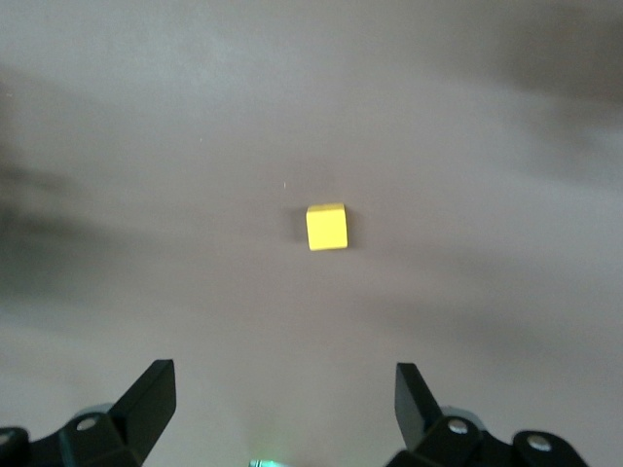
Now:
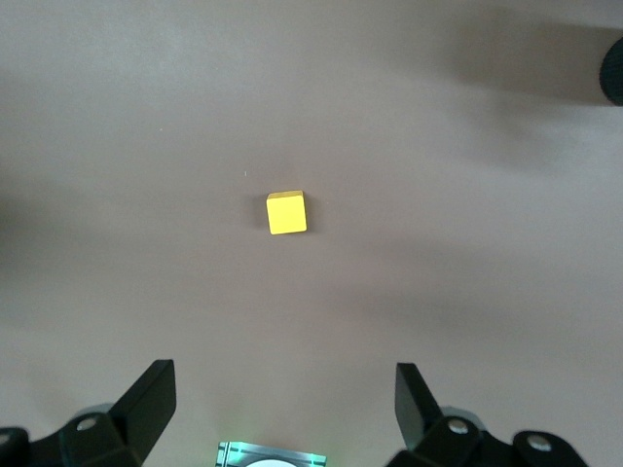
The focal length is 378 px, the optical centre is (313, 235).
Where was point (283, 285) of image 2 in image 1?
[321, 302]
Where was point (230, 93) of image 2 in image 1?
[271, 102]
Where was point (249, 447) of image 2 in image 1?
[280, 466]
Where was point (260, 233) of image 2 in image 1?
[298, 248]
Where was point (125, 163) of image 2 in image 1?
[164, 174]
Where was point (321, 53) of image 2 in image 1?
[367, 59]
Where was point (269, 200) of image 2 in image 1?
[308, 214]
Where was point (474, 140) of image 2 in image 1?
[533, 151]
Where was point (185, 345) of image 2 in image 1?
[218, 359]
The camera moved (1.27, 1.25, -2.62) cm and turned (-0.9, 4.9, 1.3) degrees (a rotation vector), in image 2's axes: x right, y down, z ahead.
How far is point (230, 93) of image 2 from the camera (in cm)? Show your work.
Same point in image 1: (271, 102)
Lens distortion: small
Without the rotation = (271, 102) rotated by (0.9, -4.9, -1.3) degrees = (234, 95)
Parallax in x = 234 - 230 = 4 px, too small to triangulate
Depth: about 51.4 cm
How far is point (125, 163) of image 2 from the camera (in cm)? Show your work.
Same point in image 1: (164, 174)
Lens distortion: small
Without the rotation = (164, 174) rotated by (0.9, -4.9, -1.3) degrees = (123, 169)
Parallax in y = 169 - 163 = 6 px, too small to triangulate
Depth: about 53.9 cm
